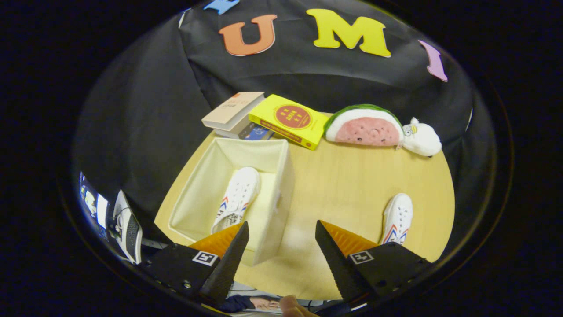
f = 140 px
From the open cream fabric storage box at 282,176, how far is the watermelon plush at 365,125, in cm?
32.5
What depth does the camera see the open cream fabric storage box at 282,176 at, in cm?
24.6
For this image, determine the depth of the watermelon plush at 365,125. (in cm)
37.7
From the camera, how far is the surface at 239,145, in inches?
12.5
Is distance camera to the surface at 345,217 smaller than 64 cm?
yes
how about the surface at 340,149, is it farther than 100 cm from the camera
no
